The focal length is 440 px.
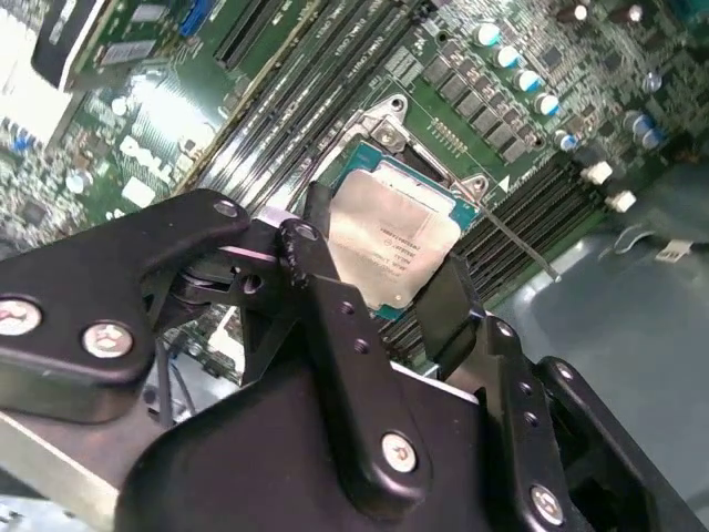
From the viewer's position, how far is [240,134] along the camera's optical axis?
202 mm

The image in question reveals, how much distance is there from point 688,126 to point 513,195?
0.276 ft

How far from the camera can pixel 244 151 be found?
20.6 centimetres

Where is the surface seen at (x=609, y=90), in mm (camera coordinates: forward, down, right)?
(195, -77, 116)

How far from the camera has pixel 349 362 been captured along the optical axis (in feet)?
0.246

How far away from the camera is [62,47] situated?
0.124 metres

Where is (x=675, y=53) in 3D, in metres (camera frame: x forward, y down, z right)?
(0.188, -0.091, 0.140)

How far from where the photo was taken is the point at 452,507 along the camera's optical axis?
0.068 meters

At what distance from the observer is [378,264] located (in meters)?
0.151

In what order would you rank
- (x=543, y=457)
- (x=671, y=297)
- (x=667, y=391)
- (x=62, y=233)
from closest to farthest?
(x=543, y=457)
(x=667, y=391)
(x=671, y=297)
(x=62, y=233)

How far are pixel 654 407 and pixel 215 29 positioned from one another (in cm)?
22.5

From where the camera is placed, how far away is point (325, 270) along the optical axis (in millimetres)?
102

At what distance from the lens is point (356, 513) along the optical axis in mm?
60

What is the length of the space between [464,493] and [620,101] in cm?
19.8

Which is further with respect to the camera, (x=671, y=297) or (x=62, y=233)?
(x=62, y=233)

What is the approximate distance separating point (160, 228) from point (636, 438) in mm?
167

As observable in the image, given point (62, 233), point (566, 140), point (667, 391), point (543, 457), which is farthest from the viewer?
point (62, 233)

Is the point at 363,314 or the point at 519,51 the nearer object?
the point at 363,314

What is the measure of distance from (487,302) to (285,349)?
0.178 m

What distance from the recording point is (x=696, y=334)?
160 mm

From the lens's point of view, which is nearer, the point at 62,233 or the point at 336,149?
the point at 336,149

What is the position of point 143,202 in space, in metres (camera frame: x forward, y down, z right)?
(0.221, -0.031, -0.106)

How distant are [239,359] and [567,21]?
0.204 metres
